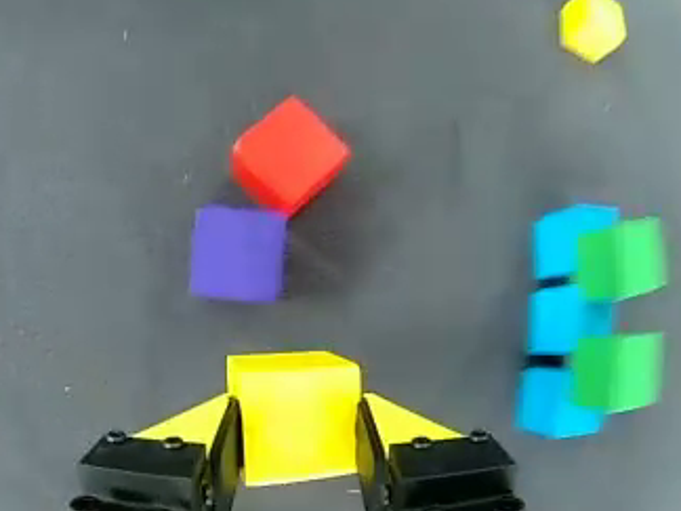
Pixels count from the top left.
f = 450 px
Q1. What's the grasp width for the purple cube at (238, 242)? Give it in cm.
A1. 3 centimetres.

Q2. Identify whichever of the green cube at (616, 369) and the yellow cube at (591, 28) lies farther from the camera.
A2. The yellow cube.

